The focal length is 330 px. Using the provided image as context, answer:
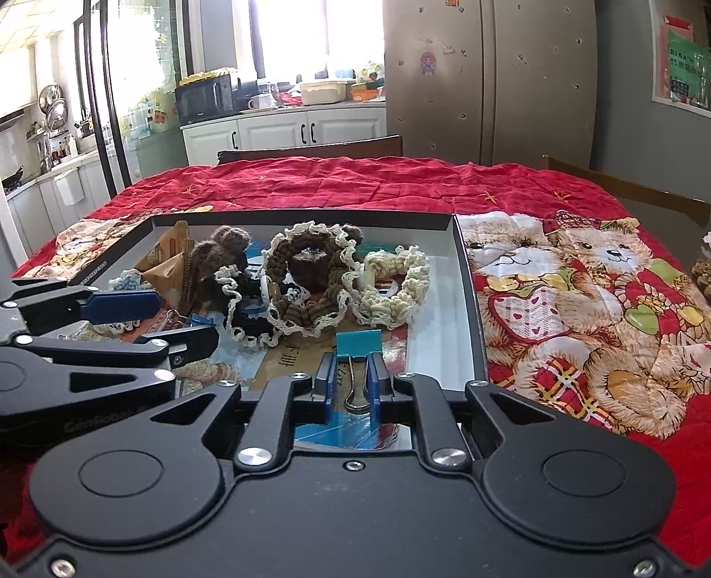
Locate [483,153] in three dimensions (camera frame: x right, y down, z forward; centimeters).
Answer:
(53.2, -51.9, 121.9)

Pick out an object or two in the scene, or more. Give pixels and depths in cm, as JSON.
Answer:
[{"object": "teal binder clip", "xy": [358, 345], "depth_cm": 17.2}, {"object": "shallow black-rimmed box lid", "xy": [467, 287], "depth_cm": 18.9}, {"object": "red bear-print cloth", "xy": [577, 311], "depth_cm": 20.5}]

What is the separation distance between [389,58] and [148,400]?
137.5cm

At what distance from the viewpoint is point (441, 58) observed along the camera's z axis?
1049mm

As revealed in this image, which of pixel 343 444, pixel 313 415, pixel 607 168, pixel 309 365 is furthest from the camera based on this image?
pixel 607 168

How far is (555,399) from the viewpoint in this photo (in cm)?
14.9

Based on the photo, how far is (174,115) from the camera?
1.861 meters

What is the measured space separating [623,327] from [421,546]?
248mm

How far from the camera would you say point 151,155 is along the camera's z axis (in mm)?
1743

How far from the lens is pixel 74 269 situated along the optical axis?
0.321 meters

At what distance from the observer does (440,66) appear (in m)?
1.071

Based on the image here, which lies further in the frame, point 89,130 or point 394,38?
point 89,130

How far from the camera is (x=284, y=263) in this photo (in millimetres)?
222

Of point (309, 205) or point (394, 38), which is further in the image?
point (394, 38)

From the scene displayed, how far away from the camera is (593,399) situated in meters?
0.145

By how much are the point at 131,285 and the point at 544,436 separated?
0.291 metres

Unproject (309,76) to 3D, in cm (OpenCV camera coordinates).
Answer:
(-30.0, -136.6, 190.8)

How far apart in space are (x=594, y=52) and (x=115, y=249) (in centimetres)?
162.3
